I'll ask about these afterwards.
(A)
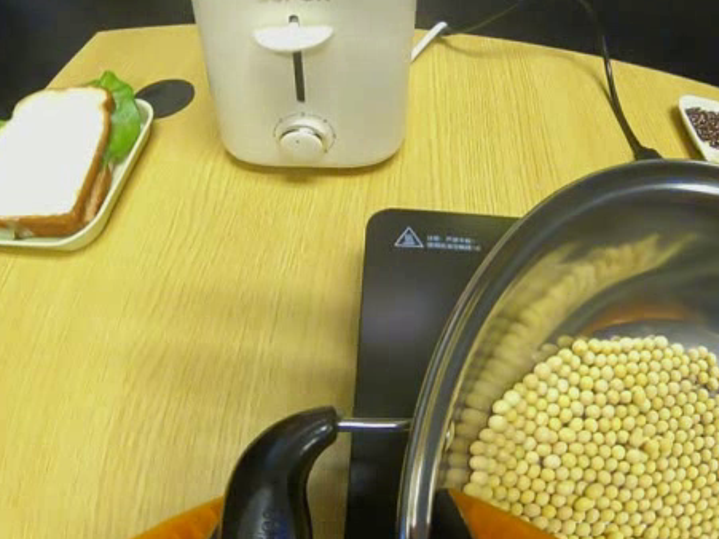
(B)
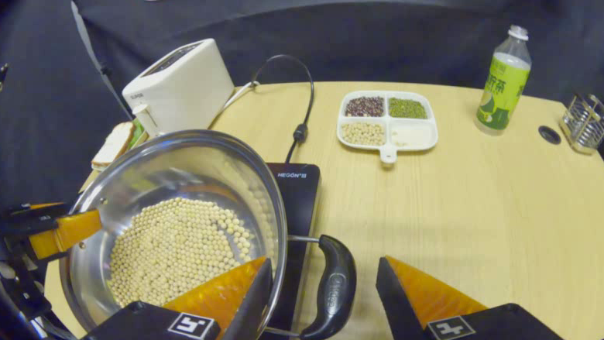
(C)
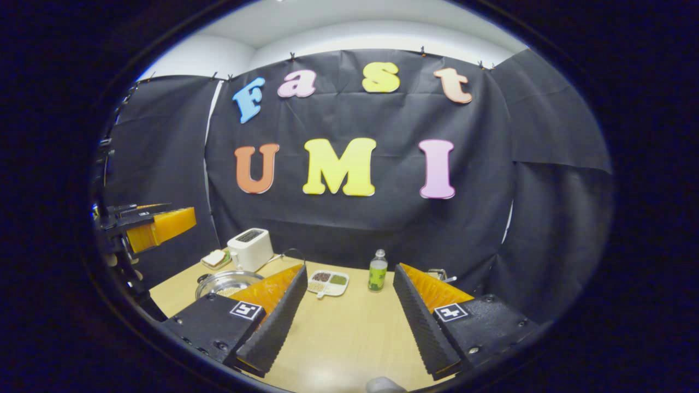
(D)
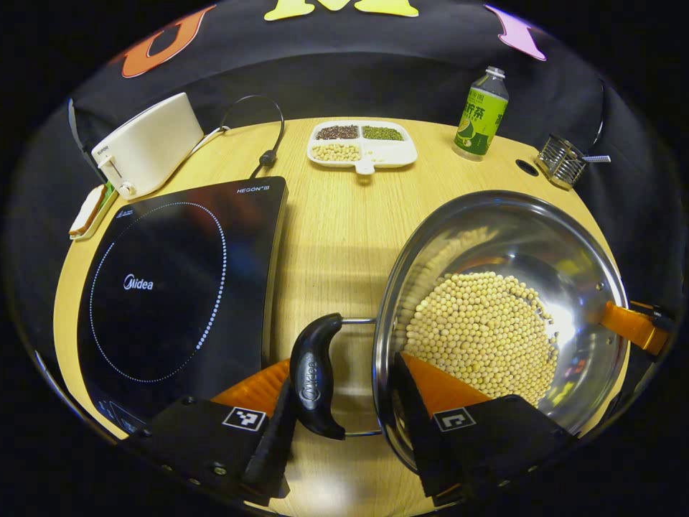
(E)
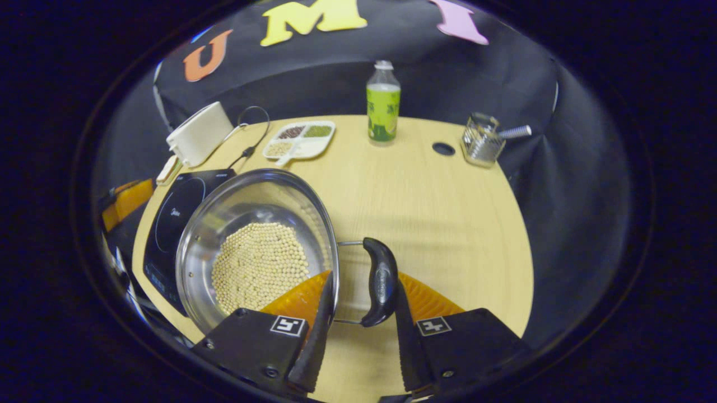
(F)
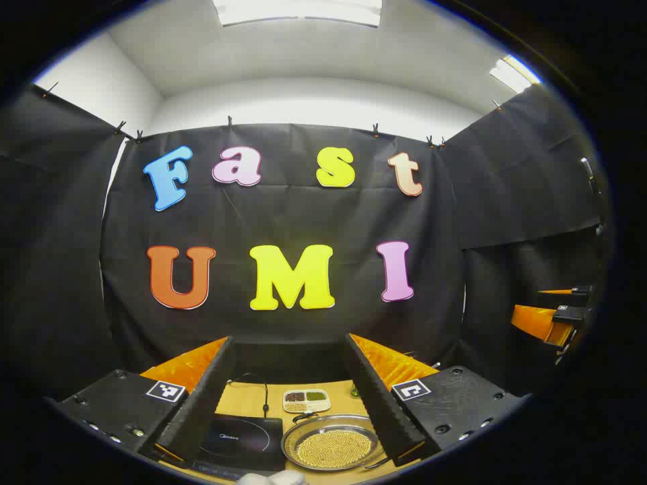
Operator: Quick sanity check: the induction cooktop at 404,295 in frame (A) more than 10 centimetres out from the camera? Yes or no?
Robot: yes
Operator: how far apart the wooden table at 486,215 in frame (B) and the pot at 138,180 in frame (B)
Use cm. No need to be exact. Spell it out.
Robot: forty-four centimetres
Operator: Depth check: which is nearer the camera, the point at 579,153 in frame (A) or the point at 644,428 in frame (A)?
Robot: the point at 644,428 in frame (A)
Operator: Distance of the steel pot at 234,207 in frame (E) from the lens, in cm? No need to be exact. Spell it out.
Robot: twenty-two centimetres
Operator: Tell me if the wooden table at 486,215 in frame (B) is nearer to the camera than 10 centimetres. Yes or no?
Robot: no
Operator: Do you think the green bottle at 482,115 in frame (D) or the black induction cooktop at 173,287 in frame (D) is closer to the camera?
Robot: the black induction cooktop
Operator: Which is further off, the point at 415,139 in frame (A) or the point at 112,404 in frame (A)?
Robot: the point at 415,139 in frame (A)
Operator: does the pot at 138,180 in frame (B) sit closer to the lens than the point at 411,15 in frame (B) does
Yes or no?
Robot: yes
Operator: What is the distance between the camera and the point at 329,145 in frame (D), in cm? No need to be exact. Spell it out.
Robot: thirty-two centimetres
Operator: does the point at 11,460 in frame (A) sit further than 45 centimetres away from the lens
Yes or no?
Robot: no
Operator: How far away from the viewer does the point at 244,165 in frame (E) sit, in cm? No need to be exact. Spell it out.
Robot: thirty-seven centimetres
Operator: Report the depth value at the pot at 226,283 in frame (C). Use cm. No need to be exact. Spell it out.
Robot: forty-five centimetres
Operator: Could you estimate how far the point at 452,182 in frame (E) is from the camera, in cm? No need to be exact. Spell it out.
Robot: thirty centimetres
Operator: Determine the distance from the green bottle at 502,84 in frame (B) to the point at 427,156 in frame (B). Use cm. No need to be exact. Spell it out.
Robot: eighteen centimetres
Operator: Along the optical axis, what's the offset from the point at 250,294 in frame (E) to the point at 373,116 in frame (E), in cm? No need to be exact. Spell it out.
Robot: fourteen centimetres
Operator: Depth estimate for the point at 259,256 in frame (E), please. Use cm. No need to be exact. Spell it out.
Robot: twenty-one centimetres
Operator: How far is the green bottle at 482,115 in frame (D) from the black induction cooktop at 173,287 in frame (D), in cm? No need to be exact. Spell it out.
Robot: forty-six centimetres
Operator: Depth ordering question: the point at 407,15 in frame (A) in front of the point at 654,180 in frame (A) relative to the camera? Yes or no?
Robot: no
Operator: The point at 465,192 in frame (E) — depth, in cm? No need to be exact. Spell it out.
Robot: twenty-nine centimetres
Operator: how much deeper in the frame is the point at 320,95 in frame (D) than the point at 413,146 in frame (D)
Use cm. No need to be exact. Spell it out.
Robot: eleven centimetres
